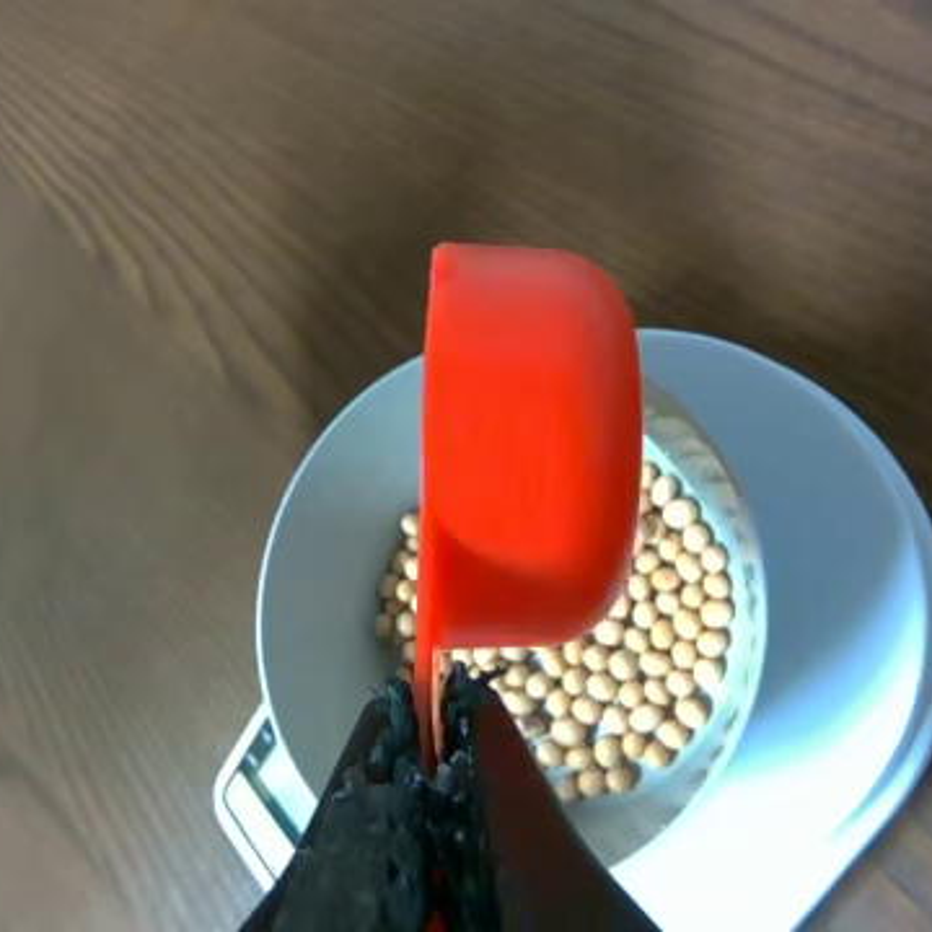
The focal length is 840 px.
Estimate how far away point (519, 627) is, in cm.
9.9
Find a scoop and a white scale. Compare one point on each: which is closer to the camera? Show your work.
Scoop: pixel (529, 350), depth ≈ 10.2 cm
White scale: pixel (754, 853), depth ≈ 18.5 cm
Compare the depths: 10.2 < 18.5
Closer: scoop
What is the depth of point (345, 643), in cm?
22.4
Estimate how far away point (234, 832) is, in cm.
28.4
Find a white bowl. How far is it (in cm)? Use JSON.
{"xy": [327, 661], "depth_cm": 21.8}
